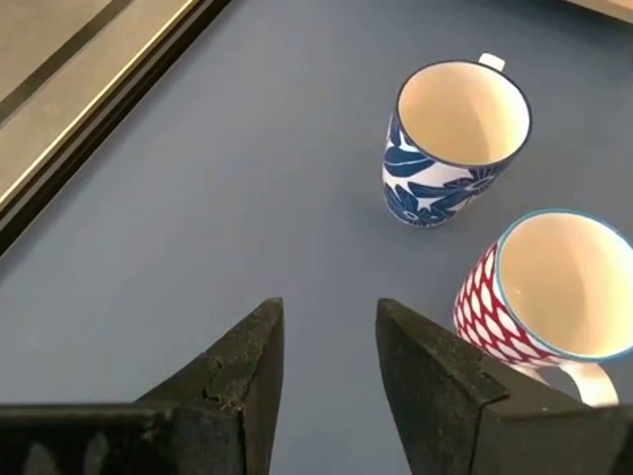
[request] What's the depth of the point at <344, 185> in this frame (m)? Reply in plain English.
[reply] The distance from the camera to the point at <344, 185> is 0.368 metres.
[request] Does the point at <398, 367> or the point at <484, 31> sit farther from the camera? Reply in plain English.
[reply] When the point at <398, 367> and the point at <484, 31> are compared by camera distance, the farther is the point at <484, 31>.
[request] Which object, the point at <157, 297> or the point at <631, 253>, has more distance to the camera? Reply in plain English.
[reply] Checking the point at <157, 297> against the point at <631, 253>, the farther from the camera turns out to be the point at <157, 297>.
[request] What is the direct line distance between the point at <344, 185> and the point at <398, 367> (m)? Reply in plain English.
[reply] The distance separating the point at <344, 185> and the point at <398, 367> is roughly 0.287 metres.
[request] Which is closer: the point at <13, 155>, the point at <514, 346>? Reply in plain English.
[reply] In the depth comparison of the point at <13, 155> and the point at <514, 346>, the closer one is the point at <514, 346>.
